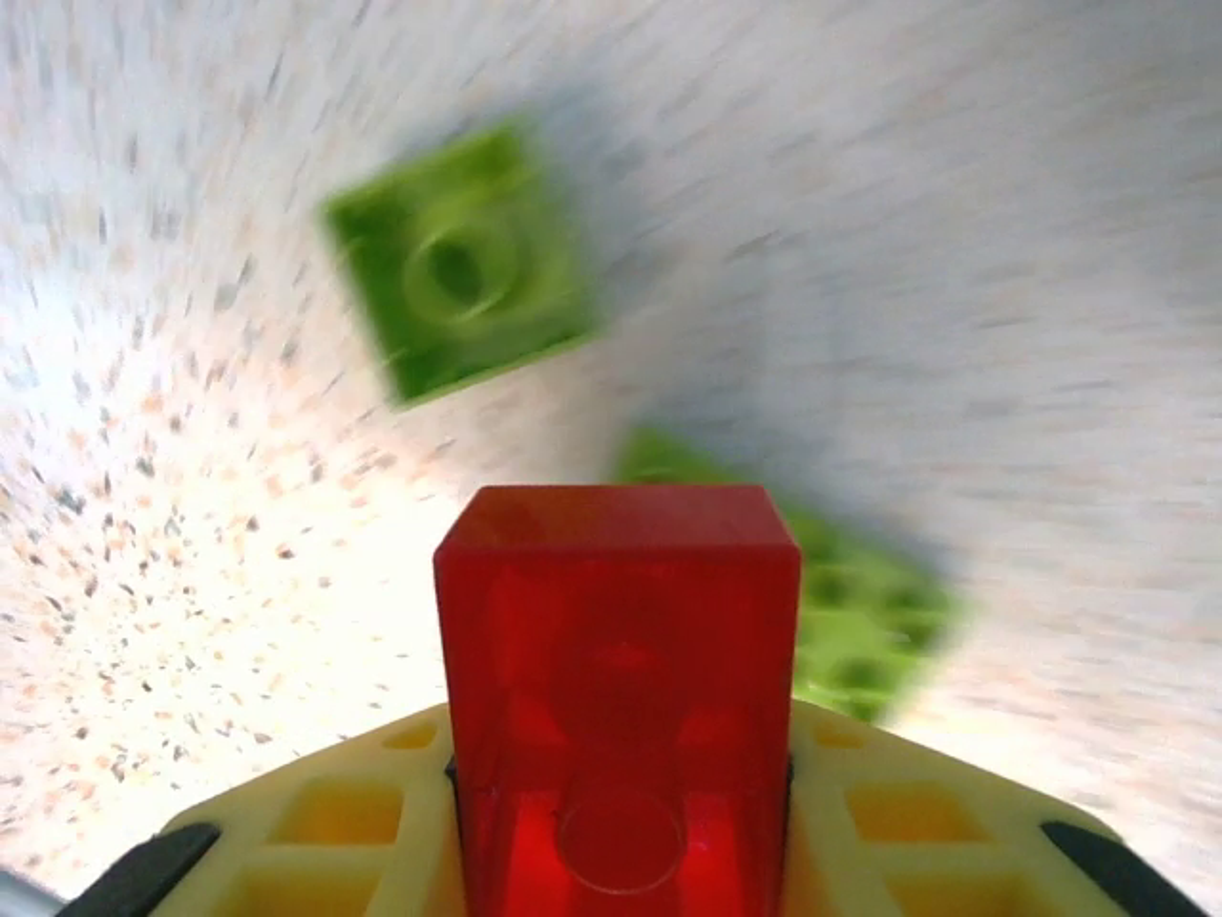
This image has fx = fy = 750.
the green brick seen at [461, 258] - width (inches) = 1.2
